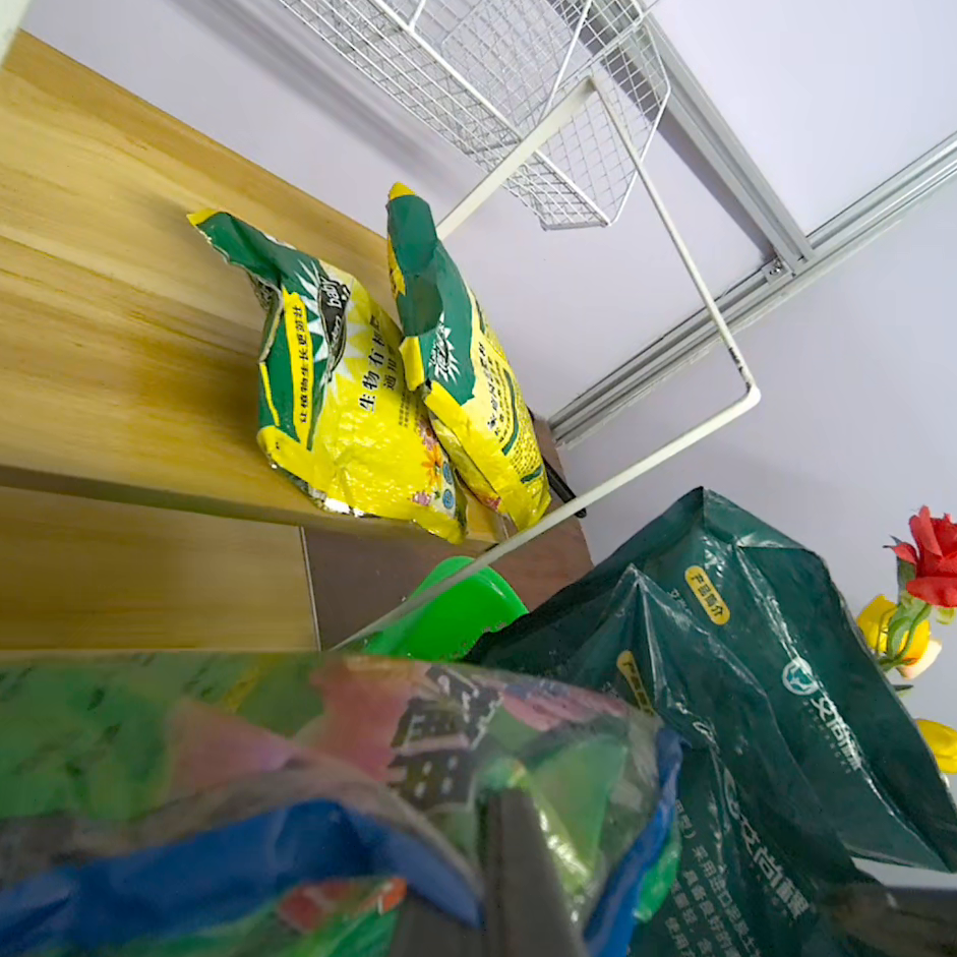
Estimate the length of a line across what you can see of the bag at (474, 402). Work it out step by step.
Real size: about 15.6 cm
Edge pixels: (389, 241), (537, 521)
Size in the image = sqrt((537 - 389)^2 + (521 - 241)^2) = 317 px
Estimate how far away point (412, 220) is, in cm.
31.3
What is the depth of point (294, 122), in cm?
60.9
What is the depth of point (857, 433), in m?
0.791
